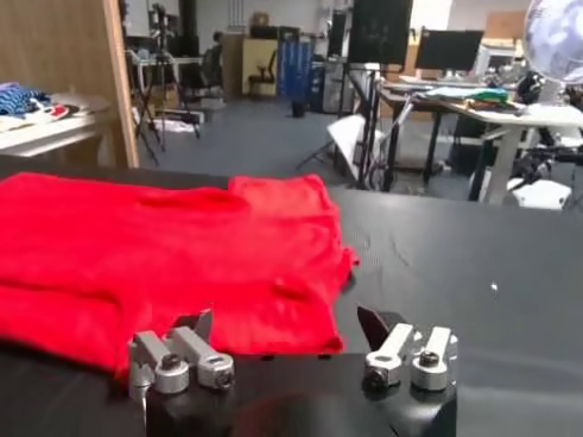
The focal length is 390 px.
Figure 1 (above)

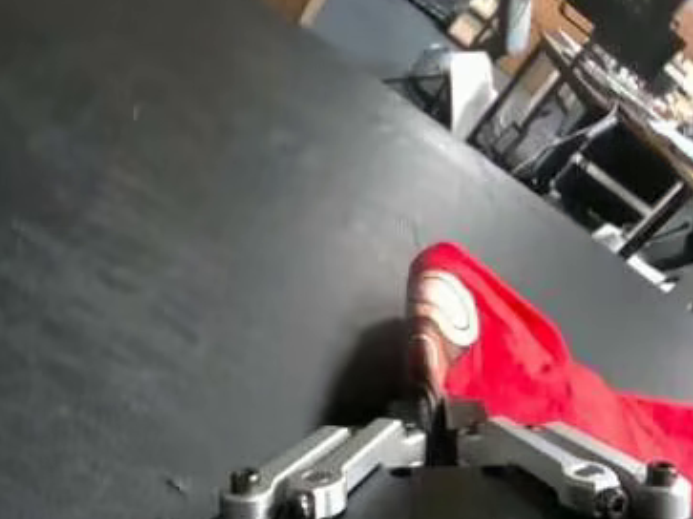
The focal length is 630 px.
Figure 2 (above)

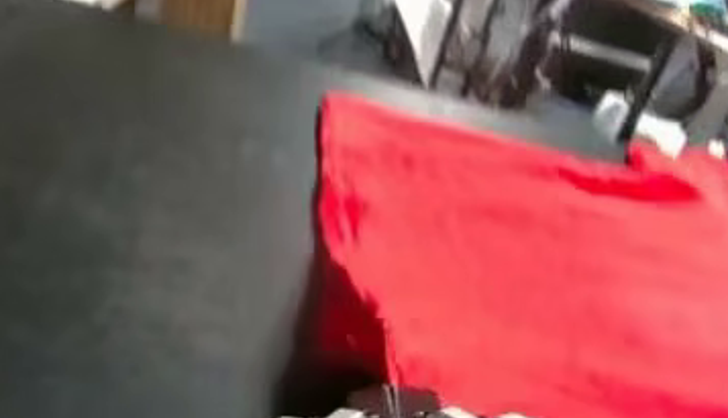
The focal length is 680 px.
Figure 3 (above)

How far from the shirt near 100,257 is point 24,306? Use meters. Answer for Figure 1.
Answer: 0.086
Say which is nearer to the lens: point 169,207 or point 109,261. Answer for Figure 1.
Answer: point 109,261
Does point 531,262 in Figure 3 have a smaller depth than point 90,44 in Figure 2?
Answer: no
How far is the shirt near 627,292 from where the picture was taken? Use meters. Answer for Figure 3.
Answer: 0.427
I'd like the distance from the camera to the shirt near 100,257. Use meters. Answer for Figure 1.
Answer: 0.375
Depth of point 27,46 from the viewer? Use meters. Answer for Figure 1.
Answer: 1.363
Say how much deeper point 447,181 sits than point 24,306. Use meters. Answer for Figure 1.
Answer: 2.975
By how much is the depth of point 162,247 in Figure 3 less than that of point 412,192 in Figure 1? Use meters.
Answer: 2.441
